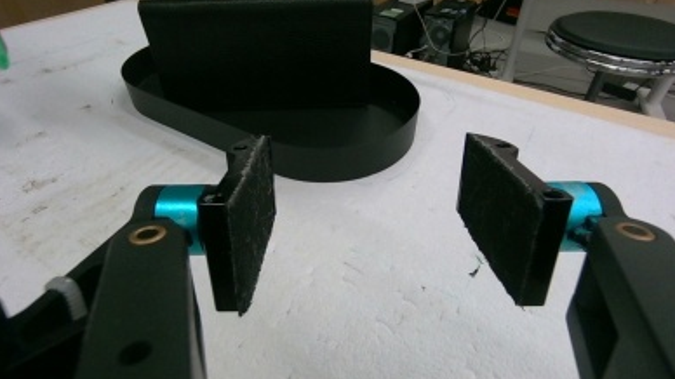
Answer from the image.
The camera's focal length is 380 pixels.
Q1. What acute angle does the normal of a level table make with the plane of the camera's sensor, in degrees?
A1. 41 deg.

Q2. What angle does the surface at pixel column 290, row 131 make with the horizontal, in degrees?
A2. 0 deg.

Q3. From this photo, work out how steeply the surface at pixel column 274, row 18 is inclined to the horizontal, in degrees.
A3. 86 deg.

